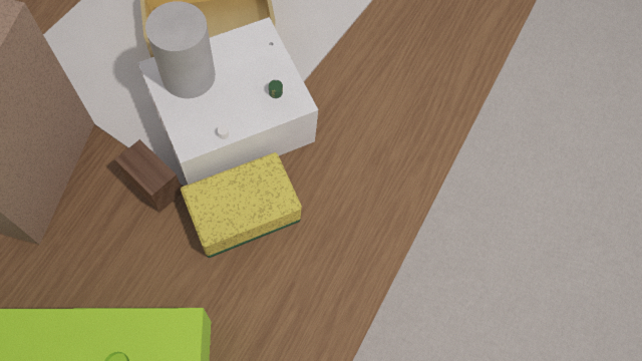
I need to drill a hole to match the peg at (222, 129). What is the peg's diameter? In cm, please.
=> 0.9 centimeters.
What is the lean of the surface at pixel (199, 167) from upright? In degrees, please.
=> 0°.
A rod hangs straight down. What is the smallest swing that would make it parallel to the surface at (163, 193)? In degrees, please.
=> 1°.
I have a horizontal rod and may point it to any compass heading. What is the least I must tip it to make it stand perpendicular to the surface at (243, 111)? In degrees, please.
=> 90°.
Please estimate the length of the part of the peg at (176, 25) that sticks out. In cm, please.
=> 6.7 centimeters.
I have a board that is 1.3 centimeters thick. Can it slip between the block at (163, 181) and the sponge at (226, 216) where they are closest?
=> No.
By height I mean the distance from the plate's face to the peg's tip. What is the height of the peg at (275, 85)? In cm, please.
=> 1.1 centimeters.
